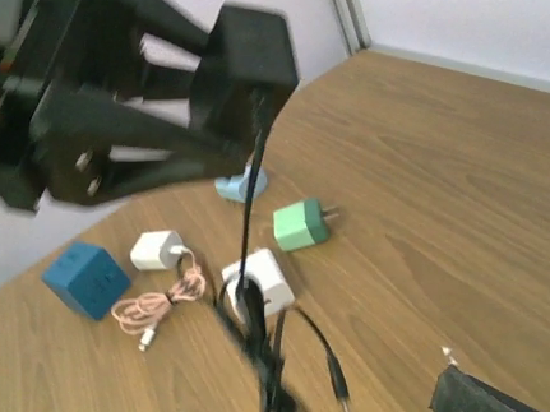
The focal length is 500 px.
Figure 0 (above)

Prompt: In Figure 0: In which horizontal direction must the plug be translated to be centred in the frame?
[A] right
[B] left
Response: [A] right

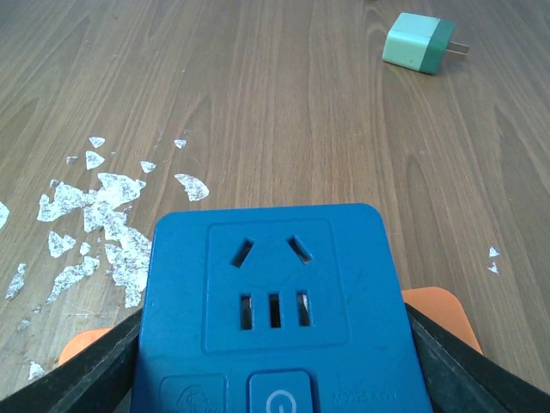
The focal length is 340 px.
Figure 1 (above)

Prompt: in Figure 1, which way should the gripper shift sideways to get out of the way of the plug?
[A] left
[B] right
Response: [A] left

